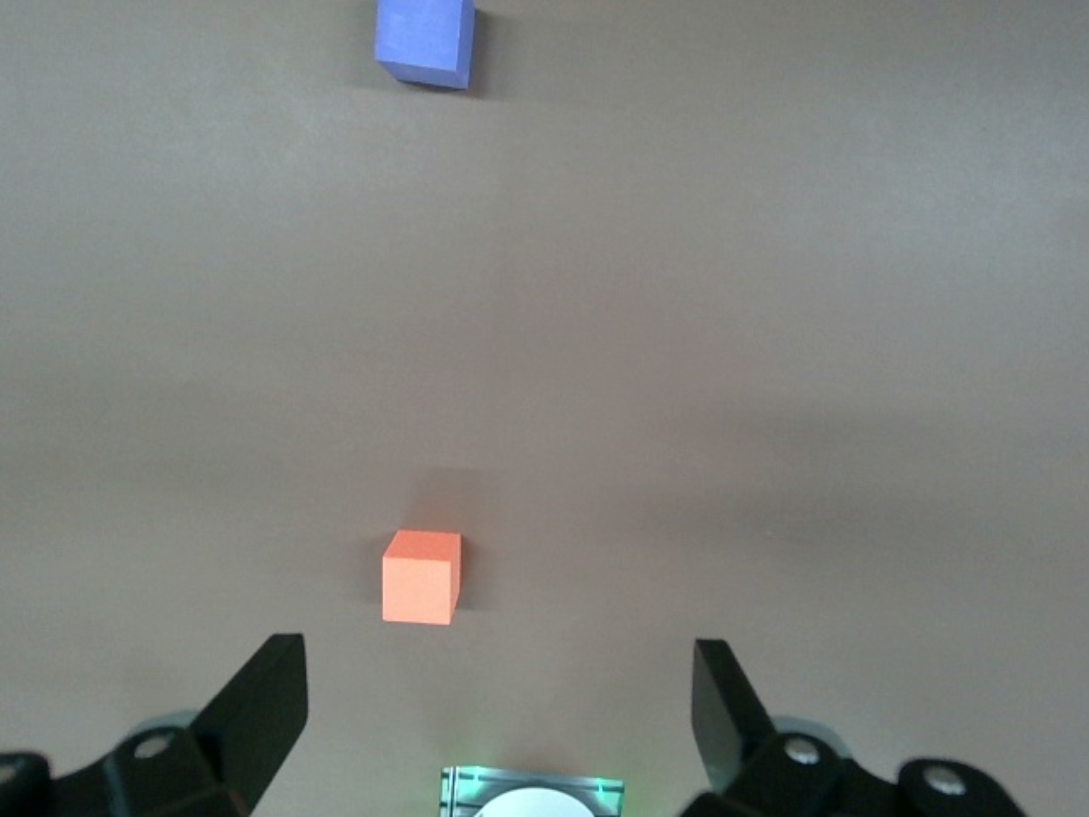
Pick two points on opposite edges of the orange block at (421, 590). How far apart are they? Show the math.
Actual size ≈ 8.3 cm
Opposite edges: (421, 531), (421, 623)
Apparent size = 623 − 531 = 92 px
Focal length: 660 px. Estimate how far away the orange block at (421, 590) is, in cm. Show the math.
Distance = focal length × actual size ÷ apparent size = 660 × 8.3 ÷ 92 = 59.5 cm
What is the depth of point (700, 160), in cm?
54.3
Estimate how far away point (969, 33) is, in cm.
51.7
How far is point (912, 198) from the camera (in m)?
0.549
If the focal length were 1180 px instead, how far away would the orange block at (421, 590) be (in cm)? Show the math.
Distance = focal length × actual size ÷ apparent size = 1180 × 8.3 ÷ 92 = 106.5 cm
